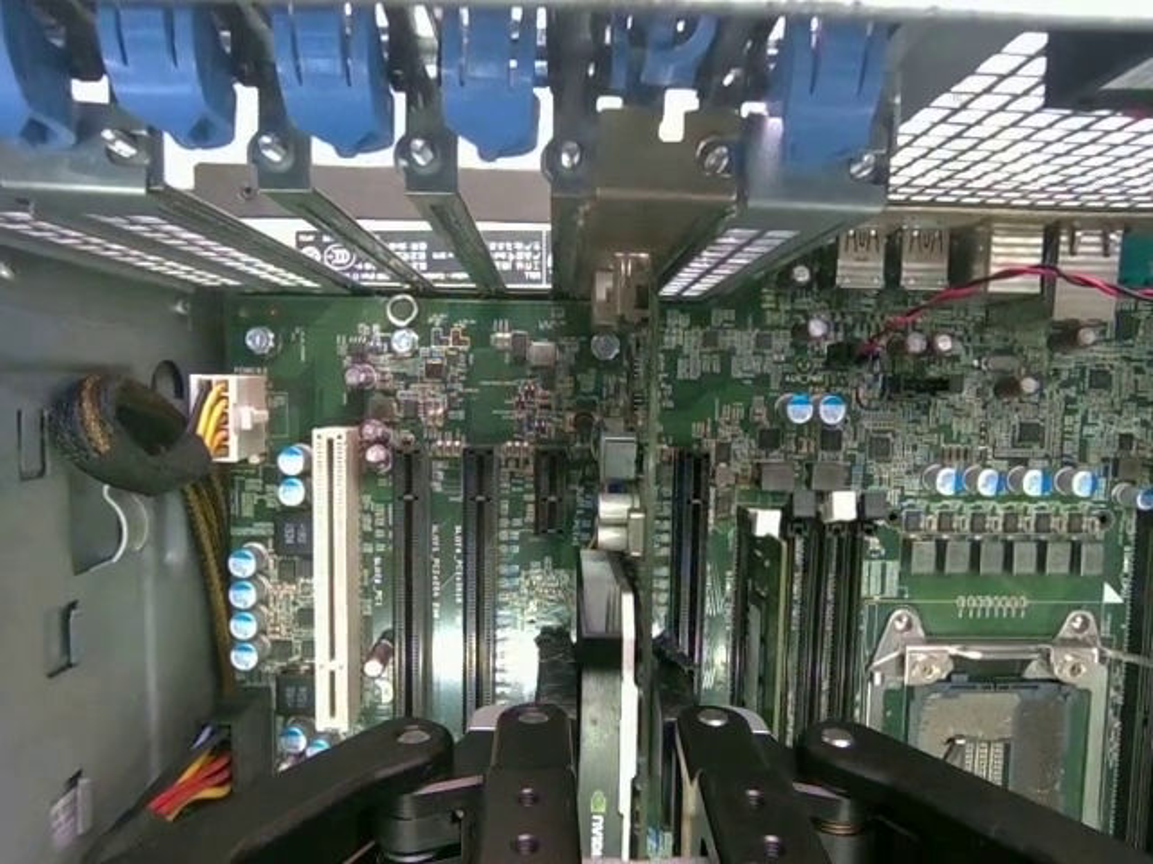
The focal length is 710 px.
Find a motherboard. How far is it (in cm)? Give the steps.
Position in the image: (894, 531)
Edges: (242, 464), (1137, 560)
Size in pixels = sqrt((1137 - 242)^2 + (560 - 464)^2) = 900 px
Actual size ≈ 27.2 cm
Distance = focal length * actual size / size in pixels = 710 * 27.2 / 900 = 21.5 cm
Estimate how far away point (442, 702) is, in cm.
21.2
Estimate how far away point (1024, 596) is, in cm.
21.5
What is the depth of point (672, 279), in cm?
16.7
